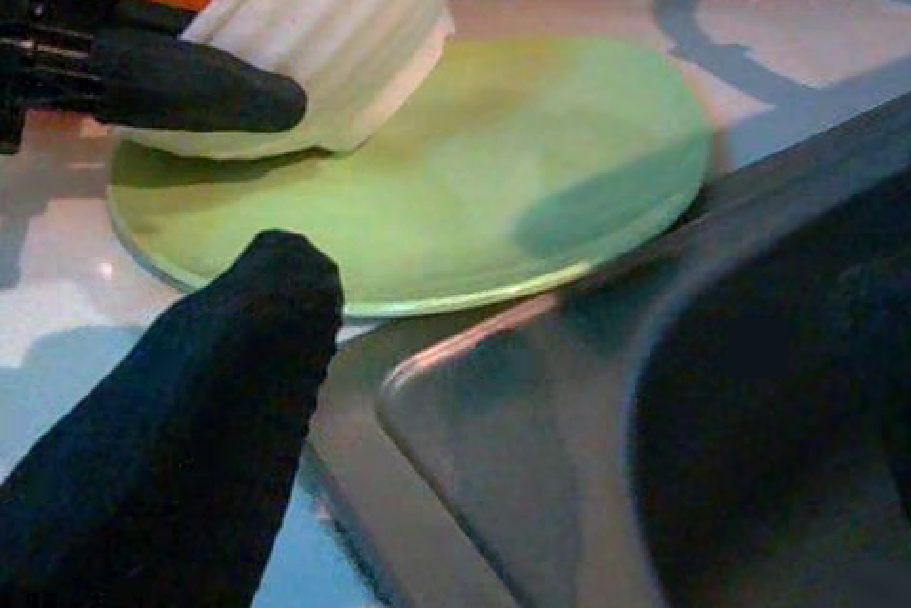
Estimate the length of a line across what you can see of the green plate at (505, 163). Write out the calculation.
True size ≈ 21.1 cm
Edges: (157, 271), (698, 104)
Size in pixels = √((698 - 157)² + (271 - 104)²) = 566 px
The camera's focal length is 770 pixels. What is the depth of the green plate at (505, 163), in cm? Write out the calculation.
Distance from the camera = focal length × true size / size in pixels = 770 × 21.1 / 566 = 28.7 cm
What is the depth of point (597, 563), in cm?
15.5
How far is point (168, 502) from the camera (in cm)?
6.2
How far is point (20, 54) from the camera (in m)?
0.204
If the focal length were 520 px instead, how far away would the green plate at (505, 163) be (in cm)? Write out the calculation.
Distance from the camera = focal length × true size / size in pixels = 520 × 21.1 / 566 = 19.4 cm
